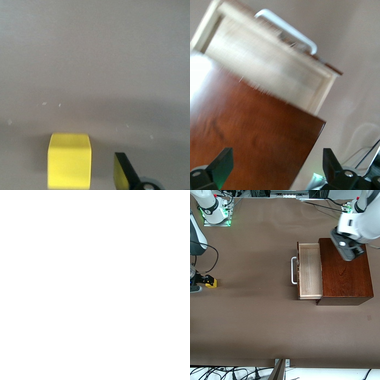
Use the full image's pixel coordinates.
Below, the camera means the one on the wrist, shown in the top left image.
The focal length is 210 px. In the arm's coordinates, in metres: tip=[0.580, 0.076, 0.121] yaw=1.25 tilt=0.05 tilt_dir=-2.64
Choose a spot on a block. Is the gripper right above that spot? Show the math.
Block: at (70, 161)
Spot straight below the gripper: (62, 117)
Offset right in the image ≈ 0.011 m
Offset up in the image ≈ -0.037 m
Image right, in the arm's axes = (cos(yaw), sin(yaw)) = (cos(1.25), sin(1.25)) = (0.315, 0.949)
Image up, in the arm's axes = (-sin(yaw), cos(yaw)) = (-0.949, 0.315)
Move = offset right × image right + offset up × image up = 0.011 × (0.315, 0.949) + (-0.037) × (-0.949, 0.315) = (0.039, -0.001) m
Target = tip + move = (0.580, 0.076) + (0.039, -0.001) = (0.619, 0.075) m
Length of the move = √(0.039² + (-0.001)²) = 0.039 m
Lined up (within 0.02 m)? 0.039 ≥ 0.02, so no
